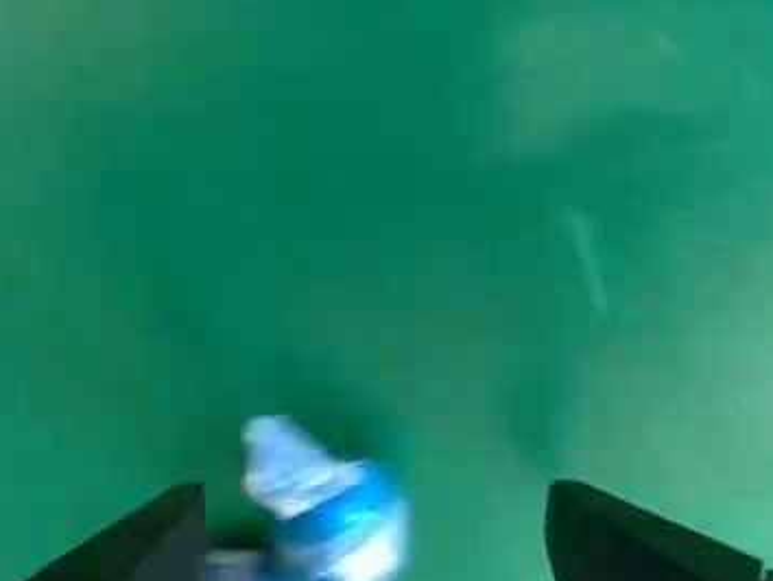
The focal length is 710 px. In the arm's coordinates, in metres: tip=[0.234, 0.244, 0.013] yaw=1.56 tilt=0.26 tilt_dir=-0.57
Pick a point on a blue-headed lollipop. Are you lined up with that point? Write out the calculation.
Blue-headed lollipop: pixel (322, 551)
Spot straight below the gripper: (395, 458)
Gap right in the picture ≈ -0.010 m
Gap up in the picture ≈ -0.010 m
Picture right, in the arm's axes = (cos(yaw), sin(yaw)) = (cos(1.56), sin(1.56)) = (0.011, 1.000)
Picture up, in the arm's axes = (-sin(yaw), cos(yaw)) = (-1.000, 0.011)
Move = gap right × picture right + gap up × picture up = -0.010 × (0.011, 1.000) + (-0.010) × (-1.000, 0.011) = (0.010, -0.010) m
Target = tip + move = (0.234, 0.244) + (0.010, -0.010) = (0.244, 0.234) m
Distance to move = √(0.010² + (-0.010)²) = 0.014 m
Lined up (within 0.02 m)? 0.014 < 0.02, so yes
